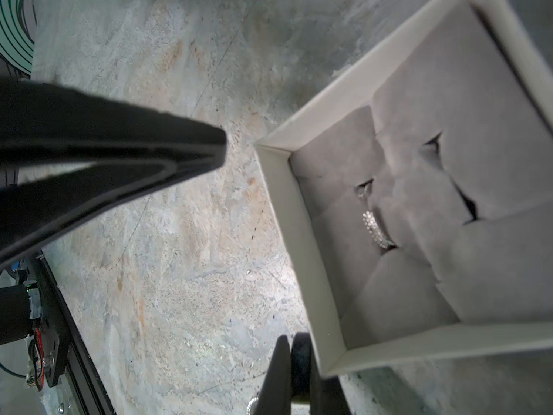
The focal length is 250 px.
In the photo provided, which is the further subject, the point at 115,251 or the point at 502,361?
the point at 115,251

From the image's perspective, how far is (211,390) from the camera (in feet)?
0.499

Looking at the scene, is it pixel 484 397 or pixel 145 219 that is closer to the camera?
pixel 484 397

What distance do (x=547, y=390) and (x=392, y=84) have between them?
93 millimetres

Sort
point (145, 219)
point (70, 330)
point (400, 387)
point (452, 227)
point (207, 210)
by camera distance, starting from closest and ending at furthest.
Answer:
1. point (452, 227)
2. point (400, 387)
3. point (207, 210)
4. point (145, 219)
5. point (70, 330)

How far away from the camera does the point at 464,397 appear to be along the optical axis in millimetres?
76

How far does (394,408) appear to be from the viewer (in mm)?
89

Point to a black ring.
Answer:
(301,358)

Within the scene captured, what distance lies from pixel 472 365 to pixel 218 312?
0.401ft

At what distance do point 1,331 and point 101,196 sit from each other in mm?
391

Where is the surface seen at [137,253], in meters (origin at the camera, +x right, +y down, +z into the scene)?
(-0.111, 0.035, 0.211)

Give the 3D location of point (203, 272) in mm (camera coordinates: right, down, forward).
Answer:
(-44, 37, 159)

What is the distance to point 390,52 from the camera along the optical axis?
0.064 metres

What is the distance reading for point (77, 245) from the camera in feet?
0.975

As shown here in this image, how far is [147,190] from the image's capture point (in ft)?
0.242

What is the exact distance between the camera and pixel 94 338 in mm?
263

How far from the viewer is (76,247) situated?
0.299m
